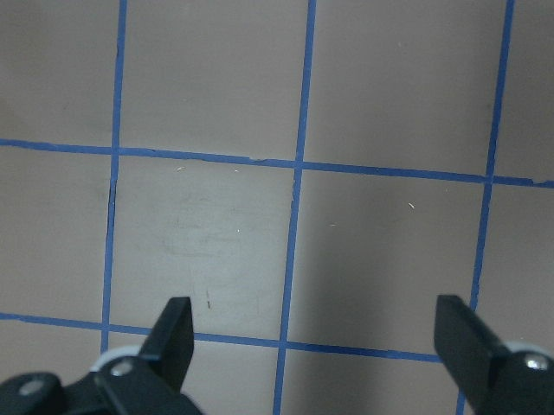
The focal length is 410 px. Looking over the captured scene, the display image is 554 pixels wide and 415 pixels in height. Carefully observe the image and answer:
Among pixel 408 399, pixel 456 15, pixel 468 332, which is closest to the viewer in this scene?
pixel 468 332

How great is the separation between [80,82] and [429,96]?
44.5 centimetres

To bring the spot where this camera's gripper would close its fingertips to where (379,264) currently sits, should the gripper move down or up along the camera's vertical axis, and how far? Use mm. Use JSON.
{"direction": "down", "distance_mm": 36}

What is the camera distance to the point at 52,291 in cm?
54.1

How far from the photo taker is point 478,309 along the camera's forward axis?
0.519 meters

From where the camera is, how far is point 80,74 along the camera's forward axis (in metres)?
0.521

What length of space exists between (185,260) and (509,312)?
1.388 ft

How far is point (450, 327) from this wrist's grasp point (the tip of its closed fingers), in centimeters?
5.1

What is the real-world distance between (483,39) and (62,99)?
53.8 centimetres

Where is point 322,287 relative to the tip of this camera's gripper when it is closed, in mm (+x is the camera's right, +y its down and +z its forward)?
(38, 67, 367)

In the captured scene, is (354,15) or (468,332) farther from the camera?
(354,15)

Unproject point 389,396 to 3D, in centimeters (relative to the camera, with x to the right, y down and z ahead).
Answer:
(13.8, 25.1, 53.2)

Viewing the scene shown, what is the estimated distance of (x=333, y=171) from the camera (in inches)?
20.30

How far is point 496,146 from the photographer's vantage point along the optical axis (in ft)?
1.657

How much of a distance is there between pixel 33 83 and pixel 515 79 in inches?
24.10

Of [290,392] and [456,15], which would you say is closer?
[456,15]

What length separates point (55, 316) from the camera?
54.4 centimetres

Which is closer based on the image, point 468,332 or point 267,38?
point 468,332

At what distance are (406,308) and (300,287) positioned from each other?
139 mm

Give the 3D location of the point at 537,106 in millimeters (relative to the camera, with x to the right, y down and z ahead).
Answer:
(314, -123, 500)

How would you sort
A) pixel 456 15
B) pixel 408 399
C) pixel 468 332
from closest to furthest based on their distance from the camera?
pixel 468 332 < pixel 456 15 < pixel 408 399

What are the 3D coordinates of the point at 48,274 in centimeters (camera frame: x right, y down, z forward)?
(-31.6, 9.2, 54.0)

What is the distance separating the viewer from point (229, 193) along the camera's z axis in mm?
523

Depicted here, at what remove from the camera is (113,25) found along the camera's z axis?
514mm

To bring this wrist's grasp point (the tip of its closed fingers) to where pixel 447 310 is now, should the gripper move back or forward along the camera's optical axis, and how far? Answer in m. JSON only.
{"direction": "back", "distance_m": 0.027}

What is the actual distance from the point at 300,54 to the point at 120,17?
23.4 centimetres

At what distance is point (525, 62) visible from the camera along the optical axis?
497mm
